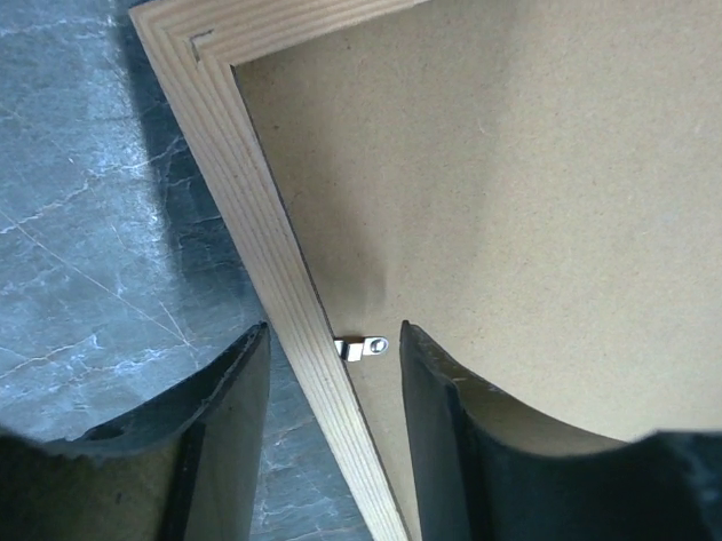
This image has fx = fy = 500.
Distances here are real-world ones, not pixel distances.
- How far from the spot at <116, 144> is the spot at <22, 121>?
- 2.1 centimeters
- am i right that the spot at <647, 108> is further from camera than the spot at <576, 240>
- no
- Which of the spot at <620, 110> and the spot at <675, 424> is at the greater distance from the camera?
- the spot at <675, 424>
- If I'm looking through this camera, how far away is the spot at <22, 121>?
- 11.4 centimeters
